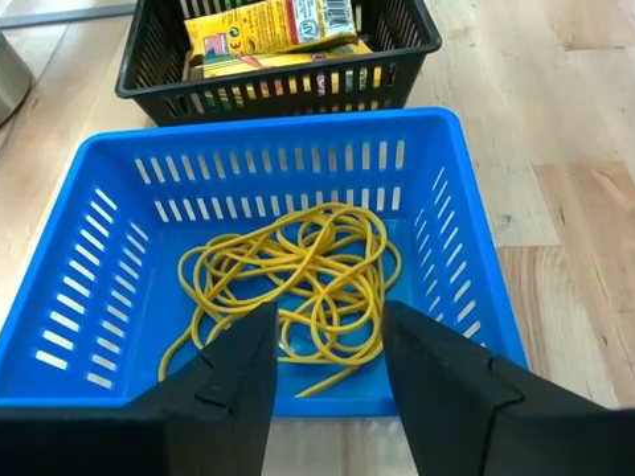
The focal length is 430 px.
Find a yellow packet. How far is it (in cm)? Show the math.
Pixel: (273, 25)
Endpoints: (189, 33), (352, 20)
Span in the image = sqrt((352 - 189)**2 + (33 - 20)**2) = 164 px
Real span ~ 9.1 cm
Depth = focal length * real span / span in the image = 430 * 9.1 / 164 = 23.9 cm
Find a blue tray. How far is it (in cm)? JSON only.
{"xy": [171, 185], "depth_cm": 19.5}
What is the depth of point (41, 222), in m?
0.23
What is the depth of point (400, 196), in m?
0.20
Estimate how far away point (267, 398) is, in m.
0.09
